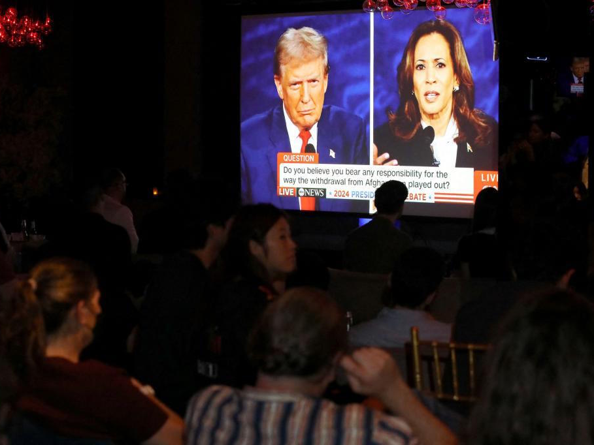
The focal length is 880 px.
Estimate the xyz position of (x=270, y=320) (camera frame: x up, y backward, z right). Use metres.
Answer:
(-0.19, -1.73, -0.05)

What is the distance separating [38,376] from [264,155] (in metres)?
7.64

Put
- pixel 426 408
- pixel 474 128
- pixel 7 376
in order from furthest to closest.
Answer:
pixel 474 128
pixel 426 408
pixel 7 376

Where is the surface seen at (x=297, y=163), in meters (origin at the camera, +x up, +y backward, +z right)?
(0.64, -9.52, 0.01)

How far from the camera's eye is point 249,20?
31.9 feet

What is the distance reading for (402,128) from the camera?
8827mm

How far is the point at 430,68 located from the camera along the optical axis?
28.0ft

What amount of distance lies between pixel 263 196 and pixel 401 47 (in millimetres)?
2283

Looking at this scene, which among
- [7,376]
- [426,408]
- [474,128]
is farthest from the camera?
[474,128]

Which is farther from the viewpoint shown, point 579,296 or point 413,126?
point 413,126

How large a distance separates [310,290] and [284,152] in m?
7.88

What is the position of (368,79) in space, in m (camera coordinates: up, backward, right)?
(1.46, -8.99, 0.73)

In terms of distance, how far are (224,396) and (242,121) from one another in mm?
8353

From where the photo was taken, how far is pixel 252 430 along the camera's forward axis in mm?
1662

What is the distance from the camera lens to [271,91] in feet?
31.5

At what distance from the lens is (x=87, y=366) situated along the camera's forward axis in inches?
87.8

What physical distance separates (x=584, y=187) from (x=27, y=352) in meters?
6.00

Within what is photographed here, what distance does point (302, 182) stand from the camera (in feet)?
31.2

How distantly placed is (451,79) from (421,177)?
1019 millimetres

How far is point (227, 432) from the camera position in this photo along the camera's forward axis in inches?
66.3

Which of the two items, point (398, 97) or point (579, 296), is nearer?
point (579, 296)

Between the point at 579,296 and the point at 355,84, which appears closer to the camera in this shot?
the point at 579,296

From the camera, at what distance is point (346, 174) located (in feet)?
30.3
